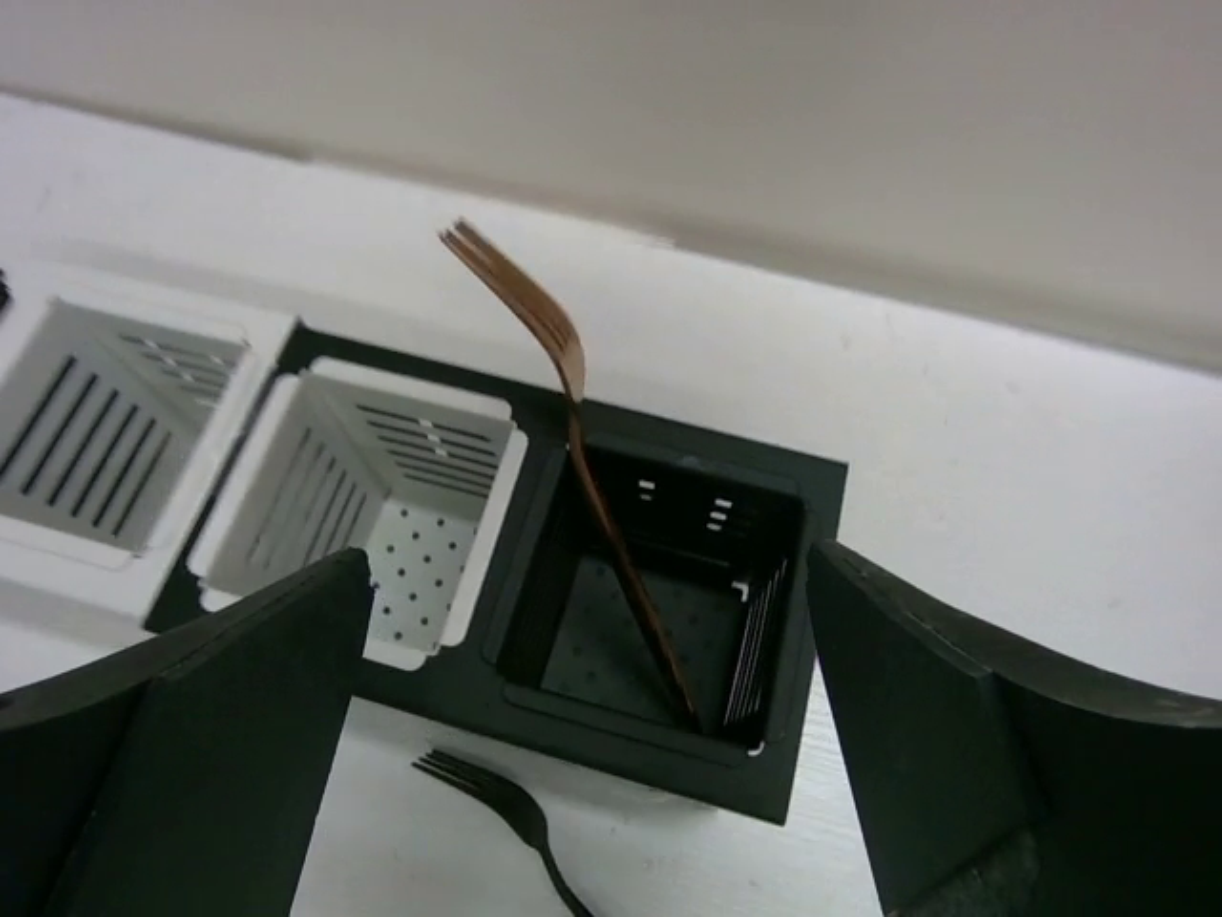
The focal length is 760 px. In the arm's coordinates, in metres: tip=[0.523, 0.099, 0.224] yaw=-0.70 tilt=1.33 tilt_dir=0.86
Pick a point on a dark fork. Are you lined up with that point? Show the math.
Dark fork: at (482, 784)
Spot straight below the gripper: (601, 706)
Error right in the image ≈ -0.051 m
Error up in the image ≈ -0.030 m
Image right, in the arm's axes = (cos(yaw), sin(yaw)) = (cos(-0.70), sin(-0.70)) = (0.765, -0.644)
Image up, in the arm's axes = (-sin(yaw), cos(yaw)) = (0.644, 0.765)
Move = error right · image right + error up · image up = -0.051 · (0.765, -0.644) + (-0.030) · (0.644, 0.765) = (-0.058, 0.010) m
Target = tip + move = (0.523, 0.099) + (-0.058, 0.010) = (0.465, 0.109) m
Distance to move = √((-0.058)² + 0.010²) = 0.059 m
Lined up (within 0.02 m)? 0.059 ≥ 0.02, so no
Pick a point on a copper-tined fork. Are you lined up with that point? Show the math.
Copper-tined fork: at (537, 310)
Spot straight below the gripper: (601, 706)
Error right in the image ≈ -0.017 m
Error up in the image ≈ 0.096 m
Image right, in the arm's axes = (cos(yaw), sin(yaw)) = (cos(-0.70), sin(-0.70)) = (0.765, -0.644)
Image up, in the arm's axes = (-sin(yaw), cos(yaw)) = (0.644, 0.765)
Move = error right · image right + error up · image up = -0.017 · (0.765, -0.644) + 0.096 · (0.644, 0.765) = (0.049, 0.084) m
Target = tip + move = (0.523, 0.099) + (0.049, 0.084) = (0.572, 0.183) m
Distance to move = √(0.049² + 0.084²) = 0.097 m
Lined up (within 0.02 m)? 0.097 ≥ 0.02, so no
